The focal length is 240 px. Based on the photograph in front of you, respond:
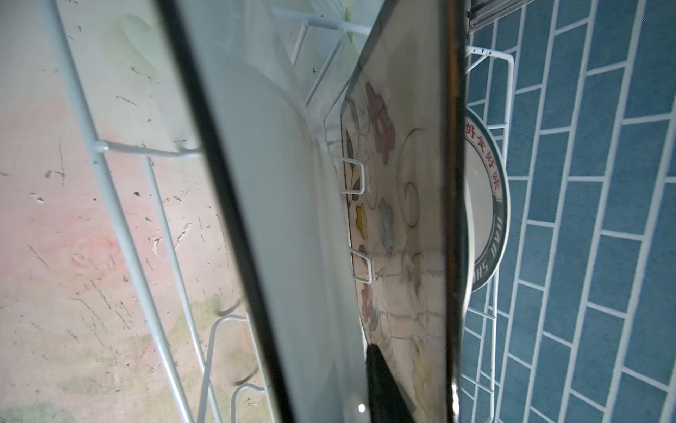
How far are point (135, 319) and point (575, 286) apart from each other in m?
0.517

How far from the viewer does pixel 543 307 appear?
1.192ft

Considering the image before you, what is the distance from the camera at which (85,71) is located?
0.167 meters

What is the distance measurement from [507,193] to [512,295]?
31.9cm

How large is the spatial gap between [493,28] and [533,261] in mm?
369

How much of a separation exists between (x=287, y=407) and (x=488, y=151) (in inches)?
7.67

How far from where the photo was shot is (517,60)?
378 millimetres

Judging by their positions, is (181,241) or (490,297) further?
(490,297)

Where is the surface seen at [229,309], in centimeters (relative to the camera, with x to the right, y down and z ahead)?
(-11.7, 8.4, 24.3)

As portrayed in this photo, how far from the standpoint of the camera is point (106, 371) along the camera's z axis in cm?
19.7

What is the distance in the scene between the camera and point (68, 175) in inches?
6.69

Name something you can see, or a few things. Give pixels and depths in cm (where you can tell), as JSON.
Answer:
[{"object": "flowered plate", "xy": [402, 183]}, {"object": "round teal-rimmed plate", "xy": [489, 205], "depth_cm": 19.1}, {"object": "square white plate", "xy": [278, 219]}]

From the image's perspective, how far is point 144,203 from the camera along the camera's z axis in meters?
0.195

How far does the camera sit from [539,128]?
357mm

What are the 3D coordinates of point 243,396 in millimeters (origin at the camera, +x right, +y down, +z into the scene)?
(-112, 182, 265)

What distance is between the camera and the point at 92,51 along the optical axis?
16.8 cm

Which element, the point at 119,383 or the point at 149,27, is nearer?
the point at 149,27

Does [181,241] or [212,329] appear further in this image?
[212,329]
